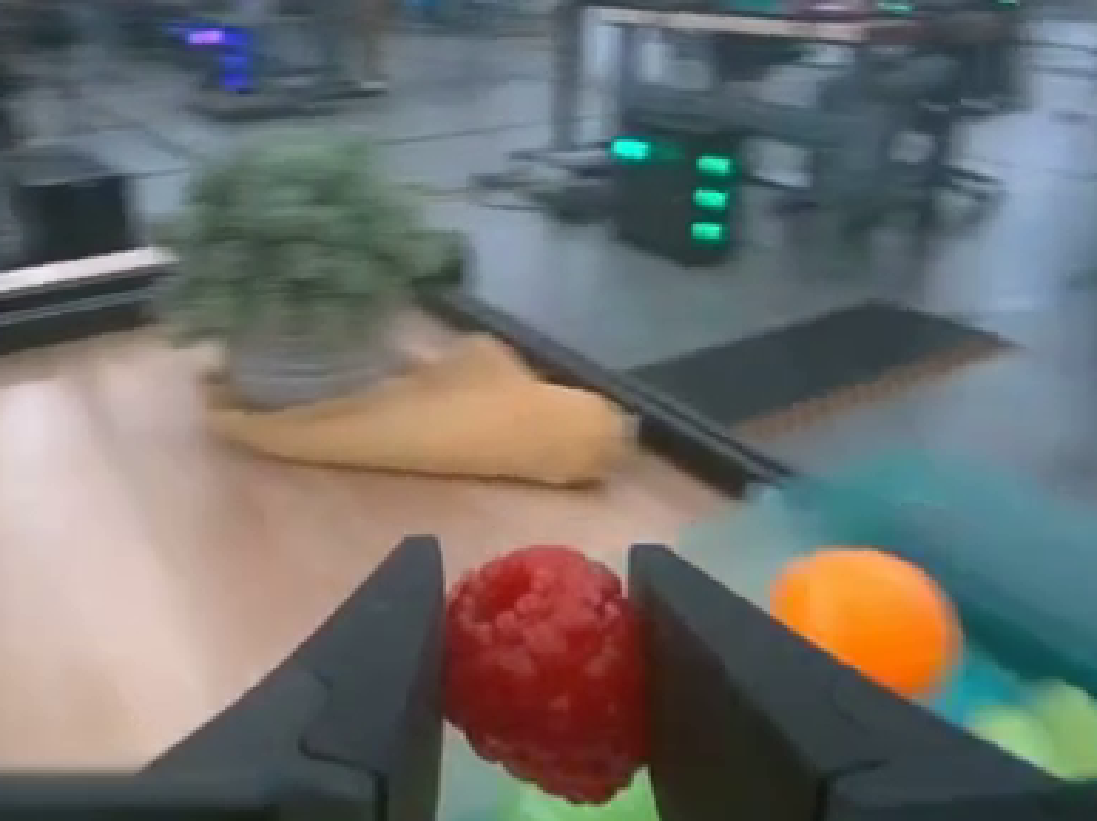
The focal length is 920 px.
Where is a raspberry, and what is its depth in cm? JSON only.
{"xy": [544, 623], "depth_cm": 9.5}
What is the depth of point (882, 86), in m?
3.214
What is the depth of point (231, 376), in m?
0.479
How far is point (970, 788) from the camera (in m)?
0.057
